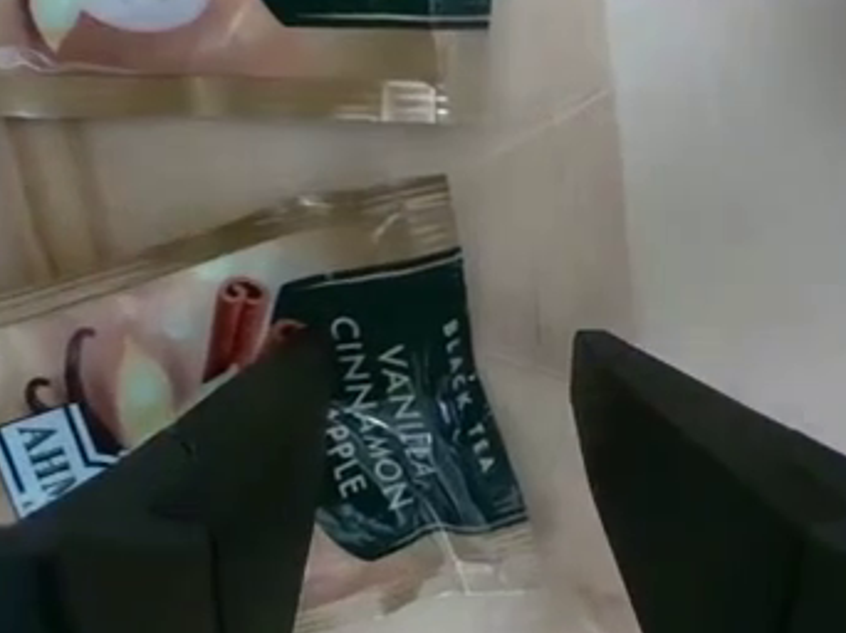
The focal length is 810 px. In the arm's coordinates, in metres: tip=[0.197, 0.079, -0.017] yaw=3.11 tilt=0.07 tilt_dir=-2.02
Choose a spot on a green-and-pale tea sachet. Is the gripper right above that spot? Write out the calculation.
Green-and-pale tea sachet: pixel (404, 419)
Going straight down, the gripper lands at: (449, 355)
Error right in the image ≈ -0.006 m
Error up in the image ≈ -0.006 m
Image right, in the arm's axes = (cos(yaw), sin(yaw)) = (cos(3.11), sin(3.11)) = (-1.000, 0.032)
Image up, in the arm's axes = (-sin(yaw), cos(yaw)) = (-0.032, -1.000)
Move = error right * image right + error up * image up = -0.006 * (-1.000, 0.032) + (-0.006) * (-0.032, -1.000) = (0.006, 0.006) m
Goal = tip + move = (0.197, 0.079) + (0.006, 0.006) = (0.203, 0.085) m
Length of the move = sqrt(0.006^2 + 0.006^2) = 0.008 m
Lined up (within 0.02 m)? 0.008 < 0.02, so yes
